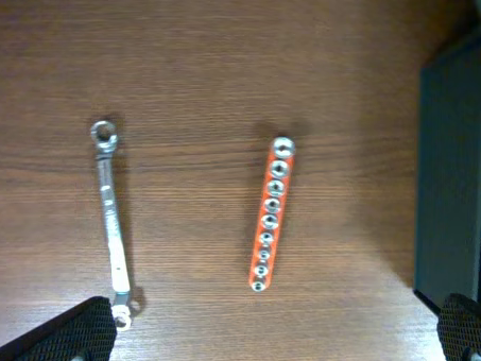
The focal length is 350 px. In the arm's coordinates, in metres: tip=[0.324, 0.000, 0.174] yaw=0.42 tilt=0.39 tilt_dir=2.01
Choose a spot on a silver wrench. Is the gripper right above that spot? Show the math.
Silver wrench: pixel (104, 136)
Where the gripper would land: (279, 221)
Gap right in the picture ≈ -0.139 m
Gap up in the picture ≈ 0.066 m
Picture right, in the arm's axes = (cos(yaw), sin(yaw)) = (cos(0.42), sin(0.42)) = (0.913, 0.408)
Picture up, in the arm's axes = (-sin(yaw), cos(yaw)) = (-0.408, 0.913)
Move = gap right · picture right + gap up · picture up = -0.139 · (0.913, 0.408) + 0.066 · (-0.408, 0.913) = (-0.154, 0.004) m
Target = tip + move = (0.324, 0.000) + (-0.154, 0.004) = (0.170, 0.004) m
Distance to move = √((-0.154)² + 0.004²) = 0.154 m
Lined up (within 0.02 m)? 0.154 ≥ 0.02, so no
